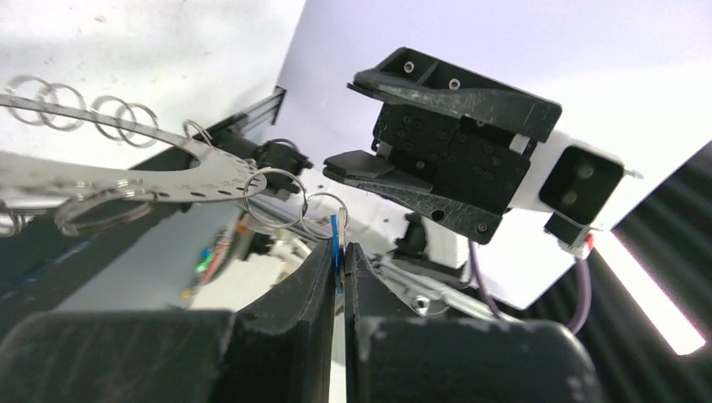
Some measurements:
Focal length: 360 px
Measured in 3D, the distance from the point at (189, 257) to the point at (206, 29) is 19.8 inches.
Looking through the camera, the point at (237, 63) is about 20.6 inches away.
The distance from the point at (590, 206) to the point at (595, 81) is 26.5 inches.
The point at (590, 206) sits 8.4 inches from the camera.
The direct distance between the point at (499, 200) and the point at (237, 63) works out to 17.4 inches.
